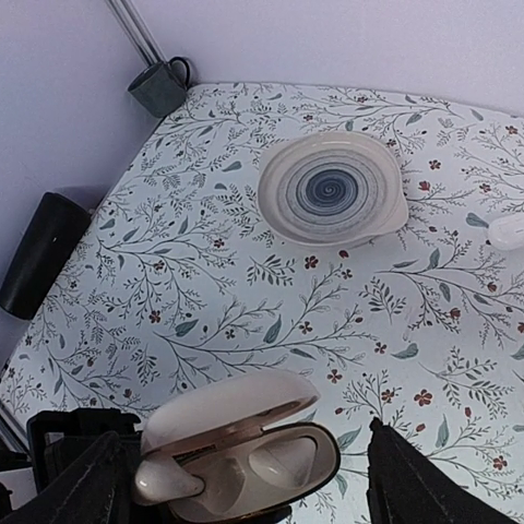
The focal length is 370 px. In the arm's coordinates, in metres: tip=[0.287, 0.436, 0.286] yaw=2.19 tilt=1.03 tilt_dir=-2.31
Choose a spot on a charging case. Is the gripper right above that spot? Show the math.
Charging case: at (241, 450)
Spot straight below the gripper: (249, 451)
Gap right in the picture ≈ -0.002 m
Gap up in the picture ≈ 0.000 m
Picture right, in the arm's axes = (cos(yaw), sin(yaw)) = (cos(2.19), sin(2.19)) = (-0.580, 0.814)
Picture up, in the arm's axes = (-sin(yaw), cos(yaw)) = (-0.814, -0.580)
Move = gap right × picture right + gap up × picture up = -0.002 × (-0.580, 0.814) + 0.000 × (-0.814, -0.580) = (0.001, -0.002) m
Target = tip + move = (0.287, 0.436) + (0.001, -0.002) = (0.288, 0.434) m
Length of the move = √(0.001² + (-0.002)²) = 0.002 m
Lined up (within 0.02 m)? 0.002 < 0.02, so yes
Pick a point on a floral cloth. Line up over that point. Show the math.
Floral cloth: at (251, 317)
Spot straight below the gripper: (249, 451)
Gap right in the picture ≈ -0.088 m
Gap up in the picture ≈ 0.162 m
Picture right, in the arm's axes = (cos(yaw), sin(yaw)) = (cos(2.19), sin(2.19)) = (-0.580, 0.814)
Picture up, in the arm's axes = (-sin(yaw), cos(yaw)) = (-0.814, -0.580)
Move = gap right × picture right + gap up × picture up = -0.088 × (-0.580, 0.814) + 0.162 × (-0.814, -0.580) = (-0.081, -0.166) m
Target = tip + move = (0.287, 0.436) + (-0.081, -0.166) = (0.206, 0.270) m
Length of the move = √((-0.081)² + (-0.166)²) = 0.185 m
Lined up before moving (within 0.02 m)? 0.185 ≥ 0.02, so no
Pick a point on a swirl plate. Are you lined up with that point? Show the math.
Swirl plate: at (272, 202)
Spot straight below the gripper: (249, 451)
Gap right in the picture ≈ -0.050 m (as if seen from straight overhead; perspective puts the point's pixel right of the landing spot)
Gap up in the picture ≈ 0.307 m
Picture right, in the arm's axes = (cos(yaw), sin(yaw)) = (cos(2.19), sin(2.19)) = (-0.580, 0.814)
Picture up, in the arm's axes = (-sin(yaw), cos(yaw)) = (-0.814, -0.580)
Move = gap right × picture right + gap up × picture up = -0.050 × (-0.580, 0.814) + 0.307 × (-0.814, -0.580) = (-0.221, -0.219) m
Target = tip + move = (0.287, 0.436) + (-0.221, -0.219) = (0.066, 0.217) m
Length of the move = √((-0.221)² + (-0.219)²) = 0.311 m
Lined up (within 0.02 m)? 0.311 ≥ 0.02, so no
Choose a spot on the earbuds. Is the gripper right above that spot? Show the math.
Earbuds: at (514, 230)
Spot straight below the gripper: (249, 451)
Gap right in the picture ≈ 0.224 m
Gap up in the picture ≈ 0.192 m
Picture right, in the arm's axes = (cos(yaw), sin(yaw)) = (cos(2.19), sin(2.19)) = (-0.580, 0.814)
Picture up, in the arm's axes = (-sin(yaw), cos(yaw)) = (-0.814, -0.580)
Move = gap right × picture right + gap up × picture up = 0.224 × (-0.580, 0.814) + 0.192 × (-0.814, -0.580) = (-0.286, 0.071) m
Target = tip + move = (0.287, 0.436) + (-0.286, 0.071) = (0.001, 0.507) m
Length of the move = √((-0.286)² + 0.071²) = 0.295 m
Lined up (within 0.02 m)? 0.295 ≥ 0.02, so no
